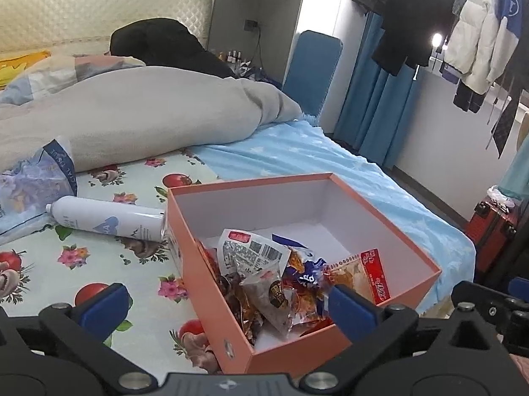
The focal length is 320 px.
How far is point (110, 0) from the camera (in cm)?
150.5
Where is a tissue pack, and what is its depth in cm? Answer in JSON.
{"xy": [28, 193], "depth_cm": 51.2}
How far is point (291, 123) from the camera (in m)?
1.160
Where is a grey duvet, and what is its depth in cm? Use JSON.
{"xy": [82, 118], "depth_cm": 74.3}
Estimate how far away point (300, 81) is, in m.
1.896
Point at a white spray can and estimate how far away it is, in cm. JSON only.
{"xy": [108, 223], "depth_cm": 51.5}
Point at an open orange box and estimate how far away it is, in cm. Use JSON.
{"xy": [403, 240], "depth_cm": 46.4}
